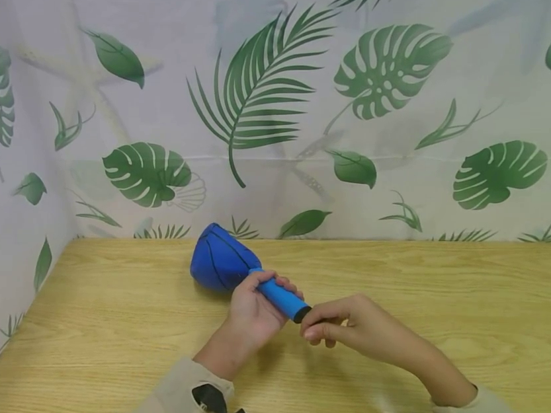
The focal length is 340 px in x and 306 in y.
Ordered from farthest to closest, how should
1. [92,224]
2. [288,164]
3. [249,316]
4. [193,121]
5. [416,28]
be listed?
1. [92,224]
2. [288,164]
3. [193,121]
4. [416,28]
5. [249,316]

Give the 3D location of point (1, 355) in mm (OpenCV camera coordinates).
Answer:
(-410, 250, 461)

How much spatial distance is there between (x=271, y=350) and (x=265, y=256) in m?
0.196

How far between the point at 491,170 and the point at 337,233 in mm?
273

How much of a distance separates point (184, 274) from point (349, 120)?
1.308 ft

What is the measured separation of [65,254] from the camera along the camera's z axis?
63.1cm

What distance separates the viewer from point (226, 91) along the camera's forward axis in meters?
0.490

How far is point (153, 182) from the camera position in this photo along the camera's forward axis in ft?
1.914

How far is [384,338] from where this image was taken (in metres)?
0.363

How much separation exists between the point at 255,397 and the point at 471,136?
1.720ft

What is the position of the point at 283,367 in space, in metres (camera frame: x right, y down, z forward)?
(0.011, 0.254, 0.483)

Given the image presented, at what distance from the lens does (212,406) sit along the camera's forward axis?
1.164ft

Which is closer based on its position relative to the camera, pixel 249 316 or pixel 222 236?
pixel 249 316

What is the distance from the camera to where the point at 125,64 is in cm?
44.9

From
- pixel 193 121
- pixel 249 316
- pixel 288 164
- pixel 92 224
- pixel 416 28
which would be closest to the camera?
pixel 249 316

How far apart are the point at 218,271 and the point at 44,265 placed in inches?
12.67

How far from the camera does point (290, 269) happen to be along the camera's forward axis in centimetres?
61.6

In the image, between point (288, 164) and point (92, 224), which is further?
point (92, 224)

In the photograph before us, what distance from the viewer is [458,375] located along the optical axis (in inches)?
13.90

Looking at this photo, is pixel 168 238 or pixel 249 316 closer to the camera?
pixel 249 316

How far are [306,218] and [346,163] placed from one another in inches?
5.56

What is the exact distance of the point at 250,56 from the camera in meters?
0.460

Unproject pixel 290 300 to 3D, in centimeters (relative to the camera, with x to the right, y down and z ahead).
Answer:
(2.0, 13.9, 45.5)
